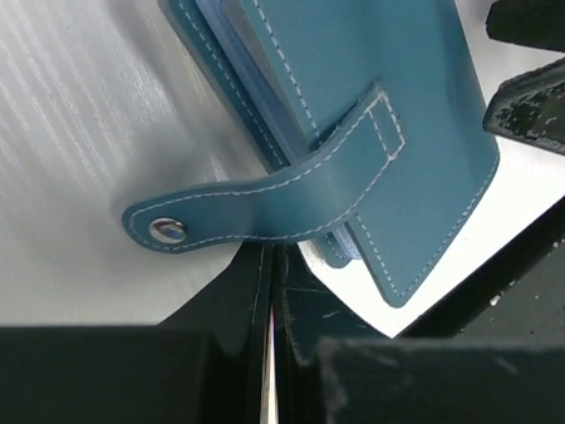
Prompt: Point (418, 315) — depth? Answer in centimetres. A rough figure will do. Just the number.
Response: 21

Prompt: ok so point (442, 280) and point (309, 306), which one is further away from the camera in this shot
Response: point (442, 280)

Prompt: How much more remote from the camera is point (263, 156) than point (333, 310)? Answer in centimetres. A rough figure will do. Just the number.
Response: 5

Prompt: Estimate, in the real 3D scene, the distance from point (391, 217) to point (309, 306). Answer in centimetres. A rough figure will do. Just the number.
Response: 5

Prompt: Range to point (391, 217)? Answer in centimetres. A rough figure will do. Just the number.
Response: 13

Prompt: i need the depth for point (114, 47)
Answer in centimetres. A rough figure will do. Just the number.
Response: 11

